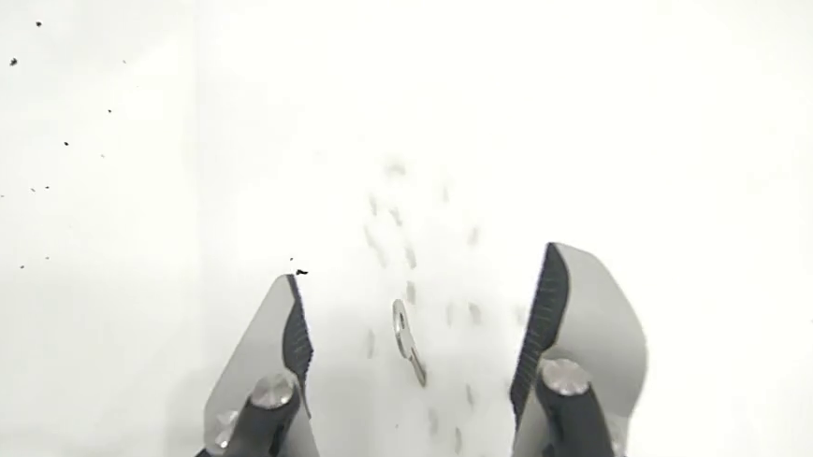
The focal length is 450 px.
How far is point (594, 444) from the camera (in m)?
0.075
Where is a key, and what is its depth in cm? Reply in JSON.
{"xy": [409, 342], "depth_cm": 16.0}
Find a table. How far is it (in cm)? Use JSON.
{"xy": [631, 86], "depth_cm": 19.2}
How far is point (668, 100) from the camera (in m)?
0.191
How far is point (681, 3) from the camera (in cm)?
20.5
